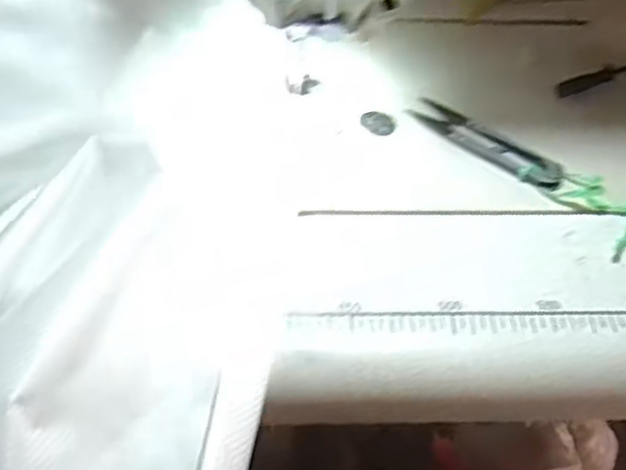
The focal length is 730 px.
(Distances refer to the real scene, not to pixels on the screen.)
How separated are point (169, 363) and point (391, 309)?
0.111 metres

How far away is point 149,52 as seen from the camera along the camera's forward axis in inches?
15.71

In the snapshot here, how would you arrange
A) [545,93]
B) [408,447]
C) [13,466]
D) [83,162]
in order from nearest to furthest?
[13,466] < [83,162] < [545,93] < [408,447]

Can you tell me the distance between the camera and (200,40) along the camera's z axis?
0.425 metres

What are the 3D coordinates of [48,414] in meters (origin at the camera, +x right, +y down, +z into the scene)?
(-0.096, 0.065, 0.264)

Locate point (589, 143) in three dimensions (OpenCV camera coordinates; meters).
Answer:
(0.167, -0.055, 0.449)

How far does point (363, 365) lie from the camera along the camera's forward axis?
1.144ft

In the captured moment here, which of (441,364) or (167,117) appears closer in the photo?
(441,364)

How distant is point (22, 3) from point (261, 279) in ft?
0.576

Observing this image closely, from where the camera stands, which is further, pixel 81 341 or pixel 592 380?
pixel 592 380

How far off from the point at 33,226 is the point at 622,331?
27.8 centimetres

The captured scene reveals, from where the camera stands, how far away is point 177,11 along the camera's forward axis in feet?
1.381

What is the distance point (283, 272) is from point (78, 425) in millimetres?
127

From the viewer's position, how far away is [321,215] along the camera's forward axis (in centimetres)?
39.2

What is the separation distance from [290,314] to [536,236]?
0.144 m

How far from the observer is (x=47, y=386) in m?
0.264

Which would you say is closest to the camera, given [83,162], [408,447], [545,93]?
[83,162]

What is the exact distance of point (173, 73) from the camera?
0.406 meters

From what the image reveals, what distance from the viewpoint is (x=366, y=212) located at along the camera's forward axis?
40.4cm

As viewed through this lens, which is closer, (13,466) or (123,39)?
(13,466)

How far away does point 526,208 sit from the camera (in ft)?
1.344

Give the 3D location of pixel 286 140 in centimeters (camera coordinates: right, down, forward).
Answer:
(-1.5, -5.4, 42.3)

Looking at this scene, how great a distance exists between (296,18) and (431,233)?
13.3cm
